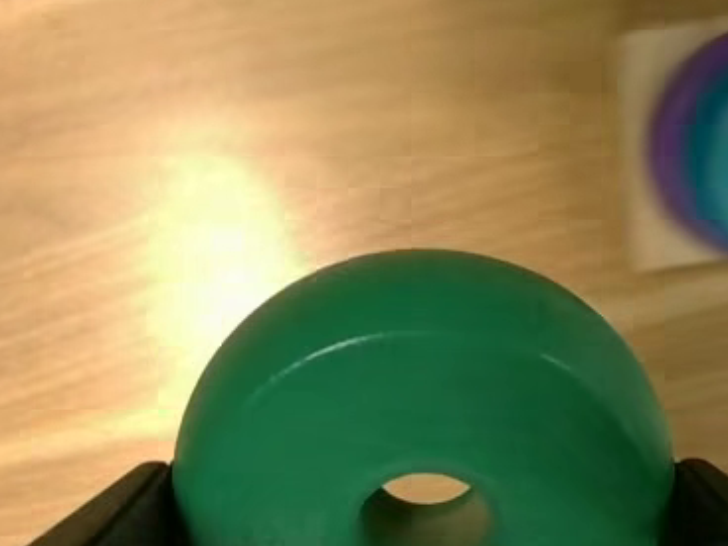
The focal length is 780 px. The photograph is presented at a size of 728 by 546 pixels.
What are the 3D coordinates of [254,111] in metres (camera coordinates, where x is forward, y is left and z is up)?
(0.281, 0.039, 0.058)

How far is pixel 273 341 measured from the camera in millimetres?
85

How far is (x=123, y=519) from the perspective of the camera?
75 millimetres

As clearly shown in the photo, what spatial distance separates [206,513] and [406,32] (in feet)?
0.709

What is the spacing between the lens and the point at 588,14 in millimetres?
265

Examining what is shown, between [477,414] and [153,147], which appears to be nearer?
[477,414]

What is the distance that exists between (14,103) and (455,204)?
163 mm

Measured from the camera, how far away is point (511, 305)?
82 millimetres

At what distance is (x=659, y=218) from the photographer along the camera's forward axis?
0.875 feet

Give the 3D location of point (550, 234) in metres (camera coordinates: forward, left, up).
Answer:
(0.290, -0.071, 0.015)

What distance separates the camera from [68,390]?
317mm

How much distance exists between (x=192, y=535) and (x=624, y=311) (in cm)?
24.2

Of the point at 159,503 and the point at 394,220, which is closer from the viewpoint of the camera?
the point at 159,503

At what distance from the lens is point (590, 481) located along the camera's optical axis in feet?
0.268

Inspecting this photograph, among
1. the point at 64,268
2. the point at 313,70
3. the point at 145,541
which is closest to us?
the point at 145,541

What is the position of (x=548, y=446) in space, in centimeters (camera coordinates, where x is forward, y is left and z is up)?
(8.0, -1.9, -1.8)

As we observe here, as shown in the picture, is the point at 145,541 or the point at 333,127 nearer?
the point at 145,541

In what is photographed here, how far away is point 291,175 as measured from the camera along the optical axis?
28.7 cm

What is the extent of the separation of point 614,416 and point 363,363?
0.027 m

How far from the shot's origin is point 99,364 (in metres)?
0.314

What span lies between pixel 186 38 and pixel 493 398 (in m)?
0.229

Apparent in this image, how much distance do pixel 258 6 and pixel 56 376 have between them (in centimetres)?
16.5

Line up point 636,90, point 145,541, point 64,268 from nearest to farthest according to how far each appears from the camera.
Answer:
point 145,541
point 636,90
point 64,268
